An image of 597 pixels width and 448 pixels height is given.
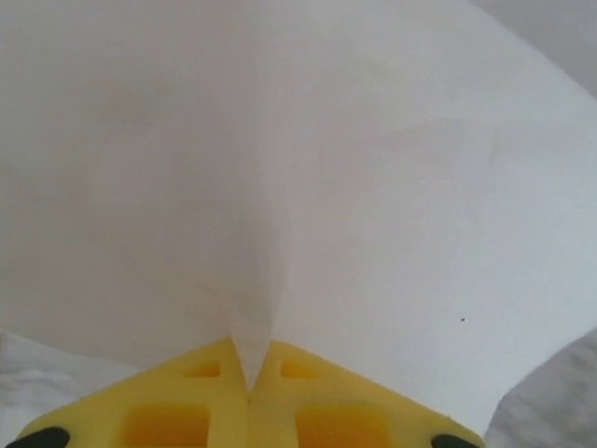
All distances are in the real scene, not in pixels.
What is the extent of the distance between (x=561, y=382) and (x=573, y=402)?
0.023 meters

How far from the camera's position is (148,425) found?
0.070 m

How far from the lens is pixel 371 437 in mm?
70

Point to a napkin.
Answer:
(218, 141)

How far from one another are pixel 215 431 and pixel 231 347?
0.075 ft

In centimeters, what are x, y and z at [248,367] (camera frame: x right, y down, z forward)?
(-0.7, 2.0, 8.0)

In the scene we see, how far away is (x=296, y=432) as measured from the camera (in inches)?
2.68

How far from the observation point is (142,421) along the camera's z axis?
69 mm

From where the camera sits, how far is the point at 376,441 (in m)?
0.069

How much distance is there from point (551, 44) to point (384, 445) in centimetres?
36.1

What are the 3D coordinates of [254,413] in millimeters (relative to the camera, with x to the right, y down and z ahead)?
(-5, 22, 68)

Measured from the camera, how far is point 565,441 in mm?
604

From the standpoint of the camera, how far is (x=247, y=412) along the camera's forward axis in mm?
68

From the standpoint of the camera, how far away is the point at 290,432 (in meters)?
0.066

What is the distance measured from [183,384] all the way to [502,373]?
0.099 metres

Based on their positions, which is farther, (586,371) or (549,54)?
(586,371)
